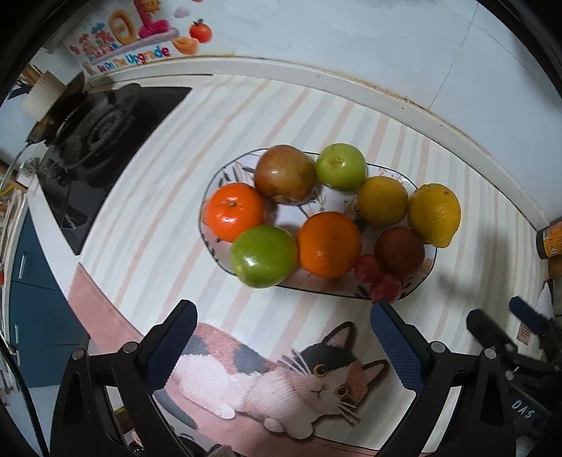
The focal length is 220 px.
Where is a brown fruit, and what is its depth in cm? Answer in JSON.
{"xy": [285, 173], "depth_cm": 19.5}
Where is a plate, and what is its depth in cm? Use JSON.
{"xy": [239, 170], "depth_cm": 25.1}
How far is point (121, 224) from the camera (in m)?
0.266
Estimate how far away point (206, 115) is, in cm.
31.2
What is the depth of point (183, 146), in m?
0.295
